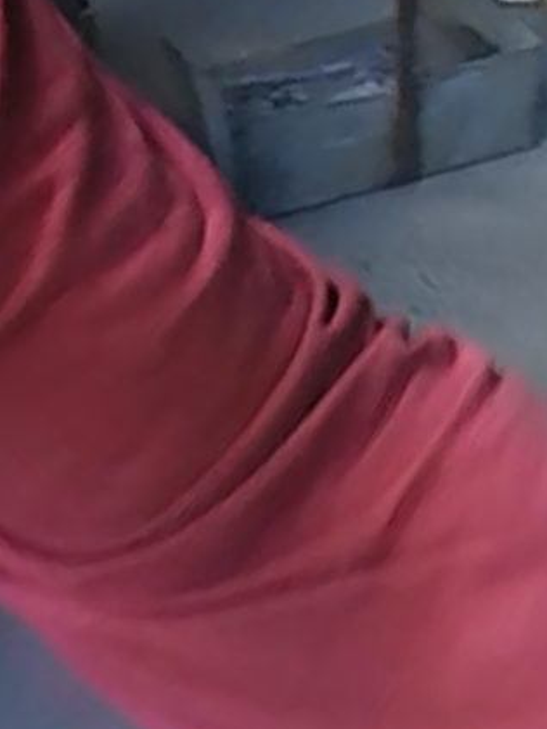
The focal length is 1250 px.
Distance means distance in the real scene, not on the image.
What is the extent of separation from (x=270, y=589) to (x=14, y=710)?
0.134 metres

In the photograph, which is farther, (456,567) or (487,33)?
(487,33)

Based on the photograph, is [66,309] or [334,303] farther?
[334,303]

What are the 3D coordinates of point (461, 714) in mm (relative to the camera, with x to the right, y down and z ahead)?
(43, 79, 284)

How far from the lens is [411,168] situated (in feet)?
4.675

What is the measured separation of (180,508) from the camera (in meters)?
0.282

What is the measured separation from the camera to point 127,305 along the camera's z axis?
27.2 centimetres

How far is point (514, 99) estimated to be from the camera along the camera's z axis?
4.664 feet

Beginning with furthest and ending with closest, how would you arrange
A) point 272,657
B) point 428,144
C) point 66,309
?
point 428,144, point 272,657, point 66,309

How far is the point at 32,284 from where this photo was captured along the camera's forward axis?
268 mm

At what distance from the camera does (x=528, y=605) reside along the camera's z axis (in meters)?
0.275

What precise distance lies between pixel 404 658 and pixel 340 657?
1.5 cm

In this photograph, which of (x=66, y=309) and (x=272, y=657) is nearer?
(x=66, y=309)

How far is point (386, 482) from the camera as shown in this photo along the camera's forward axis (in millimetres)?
305

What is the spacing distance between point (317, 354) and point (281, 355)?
1.3 centimetres

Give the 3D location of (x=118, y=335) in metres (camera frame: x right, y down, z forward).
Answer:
(-0.033, -0.007, 0.273)

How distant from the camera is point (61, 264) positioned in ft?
0.871

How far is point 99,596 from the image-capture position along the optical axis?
300mm

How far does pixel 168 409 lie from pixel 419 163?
117.8 centimetres

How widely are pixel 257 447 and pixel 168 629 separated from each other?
1.94 inches

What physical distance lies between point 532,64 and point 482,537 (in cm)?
124.2

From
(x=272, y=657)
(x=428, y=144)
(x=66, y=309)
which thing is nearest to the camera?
(x=66, y=309)

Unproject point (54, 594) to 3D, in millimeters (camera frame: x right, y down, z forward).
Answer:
(-52, 54, 305)
